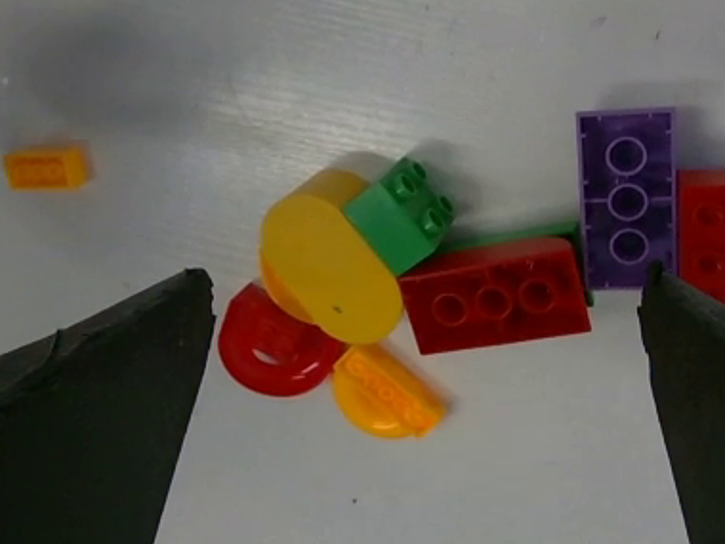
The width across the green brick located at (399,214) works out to 0.031 m.
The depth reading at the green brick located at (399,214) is 0.261 m.
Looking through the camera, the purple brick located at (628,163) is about 0.250 m away.
